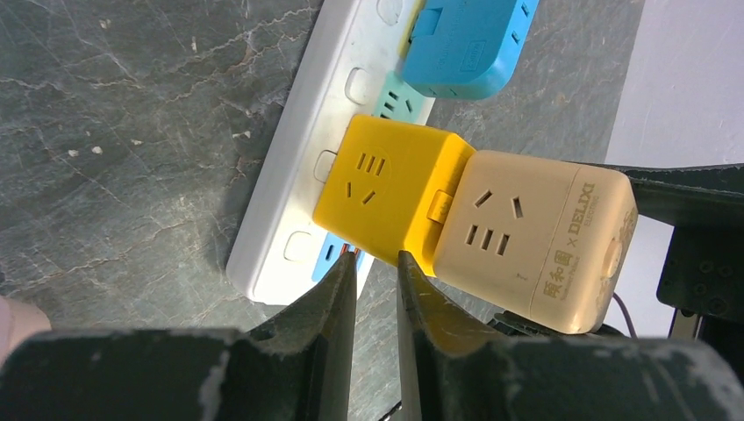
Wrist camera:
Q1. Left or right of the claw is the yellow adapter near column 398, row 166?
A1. Right.

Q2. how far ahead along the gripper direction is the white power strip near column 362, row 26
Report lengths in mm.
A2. 98 millimetres.

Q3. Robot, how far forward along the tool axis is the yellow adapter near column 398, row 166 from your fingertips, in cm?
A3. 3.6 centimetres.

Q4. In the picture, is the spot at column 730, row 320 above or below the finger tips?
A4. Below.

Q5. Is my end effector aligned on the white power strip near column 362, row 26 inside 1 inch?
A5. No.

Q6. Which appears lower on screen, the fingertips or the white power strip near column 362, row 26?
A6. The fingertips.

